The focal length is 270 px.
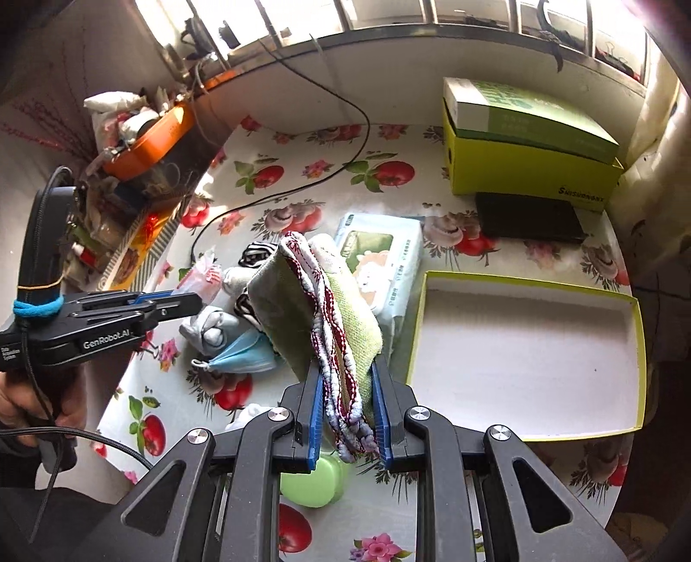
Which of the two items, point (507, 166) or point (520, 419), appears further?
point (507, 166)

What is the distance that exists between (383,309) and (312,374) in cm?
12.8

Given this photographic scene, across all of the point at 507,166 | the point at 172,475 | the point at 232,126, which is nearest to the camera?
the point at 172,475

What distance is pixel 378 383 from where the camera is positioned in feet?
0.322

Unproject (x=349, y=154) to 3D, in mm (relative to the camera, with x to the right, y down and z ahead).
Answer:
(8, -257, 444)

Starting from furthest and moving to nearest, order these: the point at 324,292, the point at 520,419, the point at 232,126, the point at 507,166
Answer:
the point at 232,126, the point at 507,166, the point at 520,419, the point at 324,292

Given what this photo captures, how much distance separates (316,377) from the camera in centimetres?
10.0

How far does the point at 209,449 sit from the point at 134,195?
807 mm

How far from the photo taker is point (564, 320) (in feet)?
0.714

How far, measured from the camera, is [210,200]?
18.16 inches

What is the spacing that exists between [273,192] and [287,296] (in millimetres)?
382

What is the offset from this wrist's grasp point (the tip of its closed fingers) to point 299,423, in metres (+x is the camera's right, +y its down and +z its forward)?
(-0.015, 0.004, -0.054)

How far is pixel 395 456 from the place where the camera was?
0.214 feet

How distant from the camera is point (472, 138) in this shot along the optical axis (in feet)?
0.824

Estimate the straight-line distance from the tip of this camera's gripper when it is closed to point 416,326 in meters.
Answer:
0.125

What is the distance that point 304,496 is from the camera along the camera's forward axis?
166mm

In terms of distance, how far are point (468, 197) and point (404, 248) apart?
0.577ft

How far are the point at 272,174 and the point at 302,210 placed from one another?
149mm

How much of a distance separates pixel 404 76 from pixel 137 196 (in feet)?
2.415

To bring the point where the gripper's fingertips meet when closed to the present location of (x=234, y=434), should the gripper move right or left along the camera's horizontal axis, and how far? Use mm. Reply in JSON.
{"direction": "left", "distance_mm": 37}

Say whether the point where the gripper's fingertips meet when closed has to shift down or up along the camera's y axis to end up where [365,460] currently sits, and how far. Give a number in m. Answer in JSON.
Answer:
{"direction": "down", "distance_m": 0.125}

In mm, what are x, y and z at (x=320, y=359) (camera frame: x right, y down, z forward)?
(-10, 27, 106)

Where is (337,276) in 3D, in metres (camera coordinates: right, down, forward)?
(-0.003, -0.008, 0.127)

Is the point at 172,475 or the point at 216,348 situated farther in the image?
the point at 216,348

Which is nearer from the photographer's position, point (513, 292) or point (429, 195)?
point (513, 292)

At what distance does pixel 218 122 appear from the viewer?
50.3 cm

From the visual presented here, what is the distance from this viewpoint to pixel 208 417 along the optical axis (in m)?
0.281
